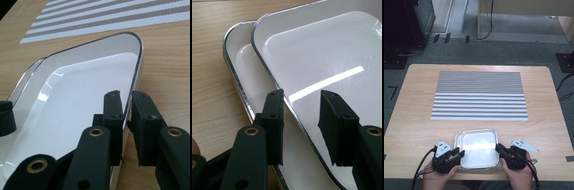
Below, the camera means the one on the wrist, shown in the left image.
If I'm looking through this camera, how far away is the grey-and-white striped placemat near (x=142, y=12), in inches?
About 8.8 inches from the camera.
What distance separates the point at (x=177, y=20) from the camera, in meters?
It's about 0.186 meters away.
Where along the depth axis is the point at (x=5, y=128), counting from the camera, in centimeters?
17.5 centimeters or so.
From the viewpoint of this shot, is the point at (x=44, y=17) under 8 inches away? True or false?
false
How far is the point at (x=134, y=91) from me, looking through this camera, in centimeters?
Close to 9.3 centimeters.
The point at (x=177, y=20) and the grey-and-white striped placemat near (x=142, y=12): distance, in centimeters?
My estimate is 5.5 centimeters.
